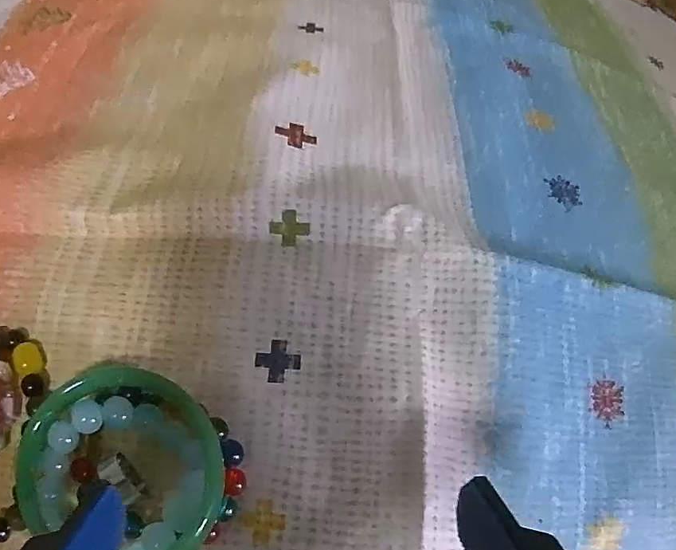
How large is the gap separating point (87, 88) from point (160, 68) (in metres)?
0.044

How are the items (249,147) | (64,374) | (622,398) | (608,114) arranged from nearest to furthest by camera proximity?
(64,374), (622,398), (249,147), (608,114)

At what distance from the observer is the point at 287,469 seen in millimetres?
155

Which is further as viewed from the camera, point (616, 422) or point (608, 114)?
point (608, 114)

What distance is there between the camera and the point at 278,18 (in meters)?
0.291

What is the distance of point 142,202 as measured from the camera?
20.0 centimetres

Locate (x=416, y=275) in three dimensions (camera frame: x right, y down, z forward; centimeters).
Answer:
(3.1, 0.0, 19.6)

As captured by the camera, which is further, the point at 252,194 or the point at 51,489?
the point at 252,194

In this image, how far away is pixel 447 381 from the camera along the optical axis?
17.7 centimetres

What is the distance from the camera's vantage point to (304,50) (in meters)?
0.273

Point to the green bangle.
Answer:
(130, 378)

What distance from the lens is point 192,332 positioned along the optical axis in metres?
0.176

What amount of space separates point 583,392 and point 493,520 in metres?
0.119

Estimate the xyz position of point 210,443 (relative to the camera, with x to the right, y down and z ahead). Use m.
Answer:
(-0.040, 0.052, 0.144)

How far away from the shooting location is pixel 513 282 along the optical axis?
0.648 feet

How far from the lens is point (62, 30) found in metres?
0.272

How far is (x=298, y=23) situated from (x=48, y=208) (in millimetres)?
193
